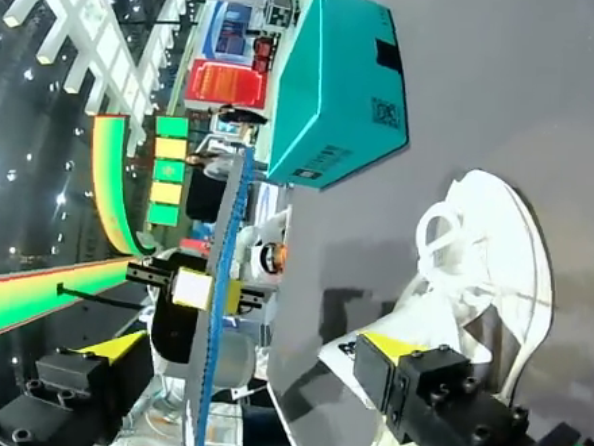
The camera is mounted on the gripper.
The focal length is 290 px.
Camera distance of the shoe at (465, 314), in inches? 6
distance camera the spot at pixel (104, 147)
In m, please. 6.06
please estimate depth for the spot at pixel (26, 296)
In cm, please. 389
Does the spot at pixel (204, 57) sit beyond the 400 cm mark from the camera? yes
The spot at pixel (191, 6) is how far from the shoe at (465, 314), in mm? 10535
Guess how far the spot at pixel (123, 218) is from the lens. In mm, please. 6718
